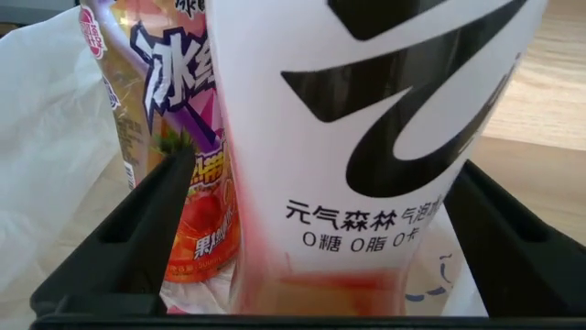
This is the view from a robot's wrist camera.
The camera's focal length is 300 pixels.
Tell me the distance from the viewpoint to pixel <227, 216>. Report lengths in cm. The distance from the camera to pixel <227, 216> is 16.5 centimetres.
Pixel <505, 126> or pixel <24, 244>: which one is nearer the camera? Of pixel <505, 126> and pixel <24, 244>, the lower depth value goes to pixel <24, 244>.
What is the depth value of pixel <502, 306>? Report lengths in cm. Along the camera's viewing axis, pixel <502, 306> is 7.9 centimetres out.
